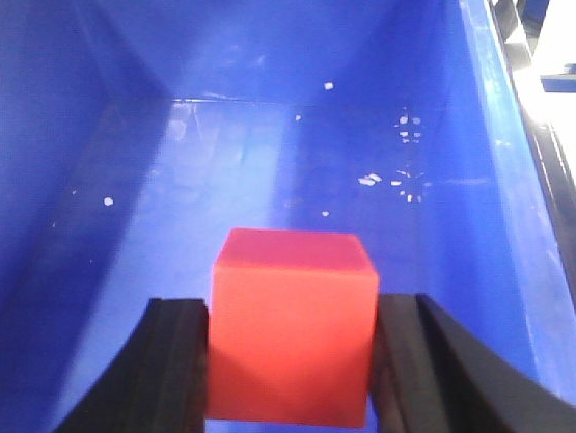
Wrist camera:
Find the distance between point 329,71 and the camera. I need it in cm.
=> Estimated at 49.3 cm.
For the log: distance between the small matte bright red cube located at 293,324 and point 393,29 in cm?
=> Just about 41.0 cm.
What's the camera depth reading for point 393,29 in cm?
=> The depth is 45.7 cm.
Compute the depth of the small matte bright red cube located at 293,324 in camera coordinates. I need it in cm.
=> It's about 10.5 cm away.
Can you tell how far point 574,429 is from the camera in cm?
=> Roughly 6.6 cm.
